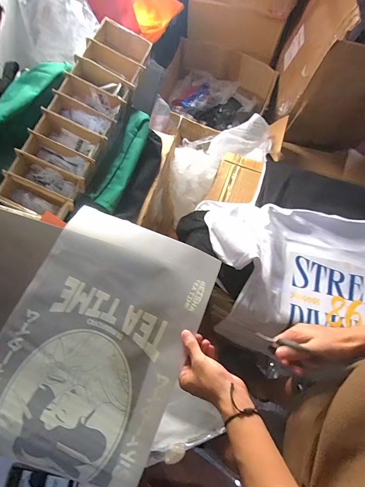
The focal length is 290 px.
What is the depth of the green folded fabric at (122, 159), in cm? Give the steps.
Endpoints: (147, 114), (100, 207)
Real size ≈ 29.9 cm
Apparent size = √((147 − 100)² + (207 − 114)²) = 104 px
Distance from the camera = focal length × real size / apparent size = 290 × 29.9 / 104 = 83.4 cm
